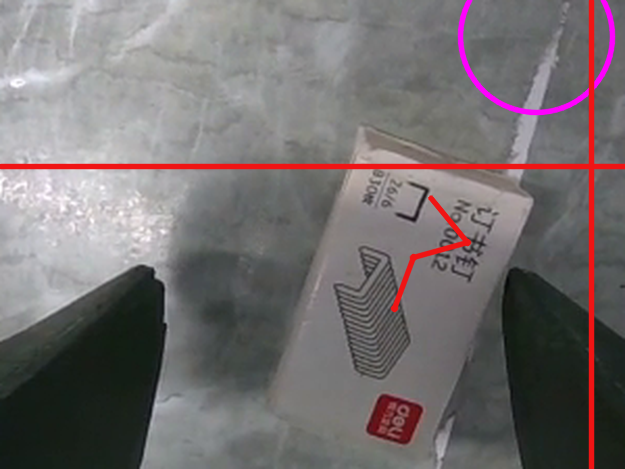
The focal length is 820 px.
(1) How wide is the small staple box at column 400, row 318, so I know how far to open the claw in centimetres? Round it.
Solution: 3
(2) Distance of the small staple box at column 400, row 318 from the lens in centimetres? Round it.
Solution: 14
